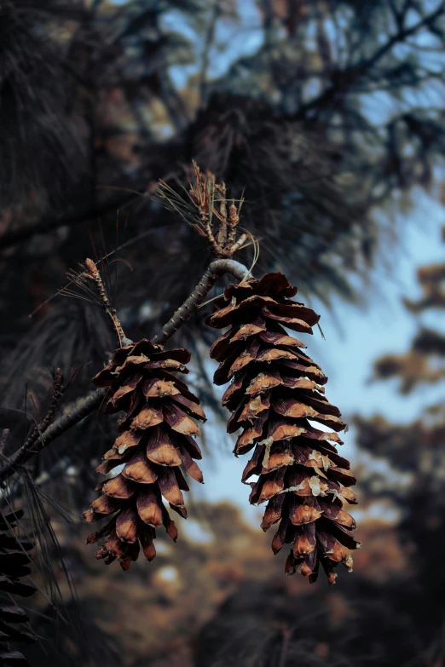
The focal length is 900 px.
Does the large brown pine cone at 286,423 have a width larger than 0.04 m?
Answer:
yep
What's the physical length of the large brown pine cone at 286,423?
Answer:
close to 165 mm
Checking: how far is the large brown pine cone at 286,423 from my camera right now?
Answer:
I'd estimate 473 mm.
